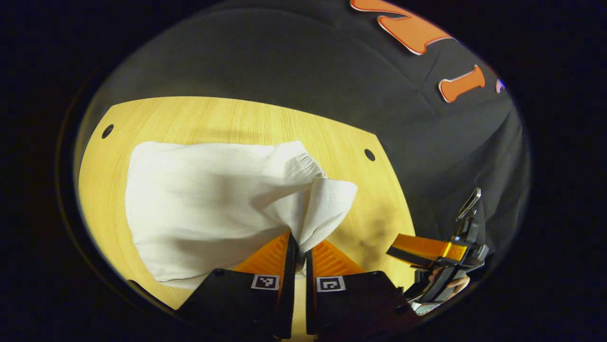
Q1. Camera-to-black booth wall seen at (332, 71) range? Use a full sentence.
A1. Looking through the camera, the black booth wall seen at (332, 71) is about 28.4 cm away.

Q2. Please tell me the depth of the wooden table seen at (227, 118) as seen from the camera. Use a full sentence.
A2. The camera depth at the wooden table seen at (227, 118) is 30.4 cm.

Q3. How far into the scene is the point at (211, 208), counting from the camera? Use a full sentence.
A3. The distance from the camera to the point at (211, 208) is 16.3 cm.

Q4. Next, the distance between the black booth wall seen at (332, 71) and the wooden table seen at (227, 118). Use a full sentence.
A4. The vector from the black booth wall seen at (332, 71) to the wooden table seen at (227, 118) has a length of 28.5 cm.

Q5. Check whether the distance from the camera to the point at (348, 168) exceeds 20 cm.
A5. Yep

